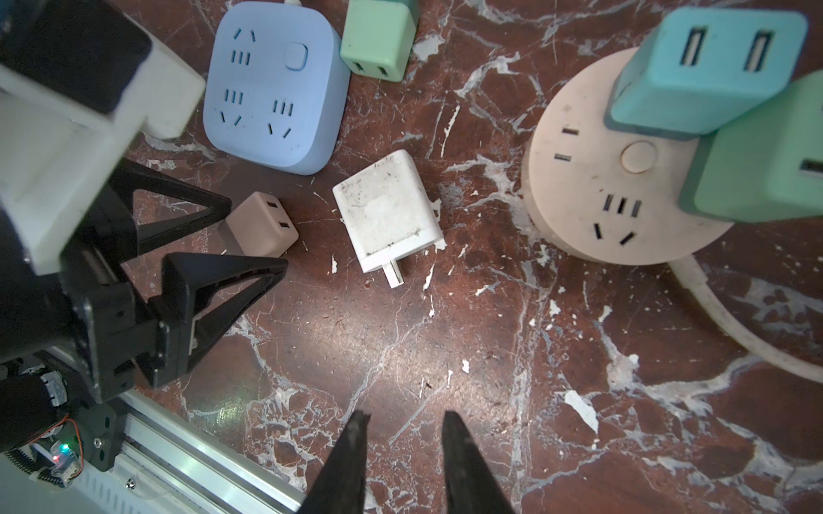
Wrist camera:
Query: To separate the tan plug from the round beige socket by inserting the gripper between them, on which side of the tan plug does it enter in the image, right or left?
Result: right
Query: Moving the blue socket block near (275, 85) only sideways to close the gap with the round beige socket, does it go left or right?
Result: right
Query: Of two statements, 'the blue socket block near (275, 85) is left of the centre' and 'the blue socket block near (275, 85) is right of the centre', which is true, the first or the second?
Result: the first
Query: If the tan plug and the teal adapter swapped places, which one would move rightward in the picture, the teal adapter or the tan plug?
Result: the tan plug
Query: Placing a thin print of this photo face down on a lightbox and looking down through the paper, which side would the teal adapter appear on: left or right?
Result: left
